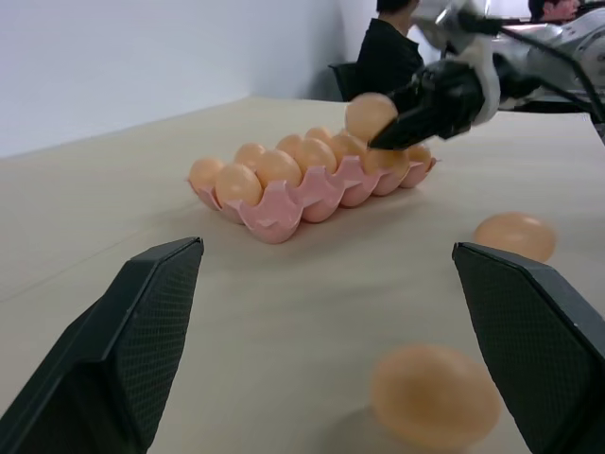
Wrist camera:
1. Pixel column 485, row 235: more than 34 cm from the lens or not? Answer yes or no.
No
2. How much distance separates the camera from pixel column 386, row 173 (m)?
0.340 m
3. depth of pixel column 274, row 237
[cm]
28.6 cm
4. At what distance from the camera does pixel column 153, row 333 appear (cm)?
6.9 cm
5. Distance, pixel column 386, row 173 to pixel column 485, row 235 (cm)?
11.5 cm
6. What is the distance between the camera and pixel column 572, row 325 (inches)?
2.4 in
